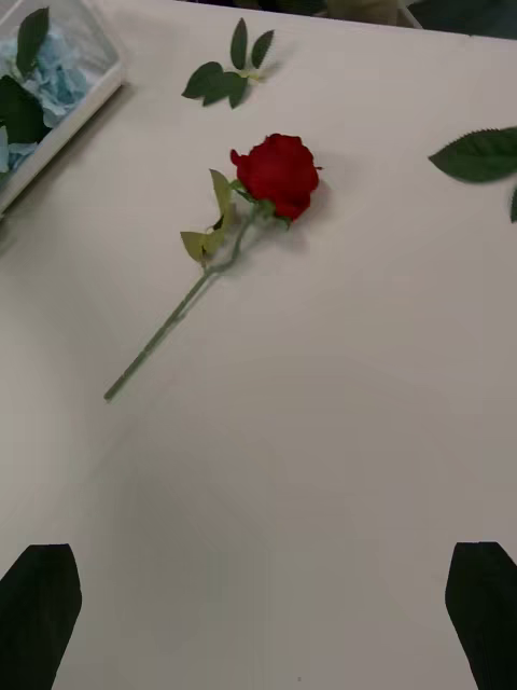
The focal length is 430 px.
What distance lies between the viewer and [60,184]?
0.648 metres

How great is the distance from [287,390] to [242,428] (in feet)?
0.160

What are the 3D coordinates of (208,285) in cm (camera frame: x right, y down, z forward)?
(-4.6, -6.2, 43.2)

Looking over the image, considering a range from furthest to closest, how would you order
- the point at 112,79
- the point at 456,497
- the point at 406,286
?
the point at 112,79 → the point at 406,286 → the point at 456,497

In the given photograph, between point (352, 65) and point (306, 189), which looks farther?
point (352, 65)

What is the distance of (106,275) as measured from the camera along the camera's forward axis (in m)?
0.512

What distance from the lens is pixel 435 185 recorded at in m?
0.362

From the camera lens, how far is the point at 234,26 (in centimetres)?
60.9

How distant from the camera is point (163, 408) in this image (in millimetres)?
398

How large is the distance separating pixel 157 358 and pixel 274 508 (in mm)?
190

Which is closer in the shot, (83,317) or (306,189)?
(306,189)

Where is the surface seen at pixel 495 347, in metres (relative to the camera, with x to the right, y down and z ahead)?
(0.169, 0.001, 0.293)

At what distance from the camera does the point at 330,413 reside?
1.073 ft

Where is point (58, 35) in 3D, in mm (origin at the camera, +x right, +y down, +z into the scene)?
(-281, -450, 605)

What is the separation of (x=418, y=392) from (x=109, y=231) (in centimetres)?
42.9

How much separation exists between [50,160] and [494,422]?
738 millimetres

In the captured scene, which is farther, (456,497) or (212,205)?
(212,205)

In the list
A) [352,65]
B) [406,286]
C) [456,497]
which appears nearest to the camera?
[456,497]

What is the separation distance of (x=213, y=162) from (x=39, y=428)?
14.40 inches

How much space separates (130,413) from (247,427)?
0.129m

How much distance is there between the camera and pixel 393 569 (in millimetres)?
269

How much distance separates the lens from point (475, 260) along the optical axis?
322 mm

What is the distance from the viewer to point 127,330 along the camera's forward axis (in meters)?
0.459
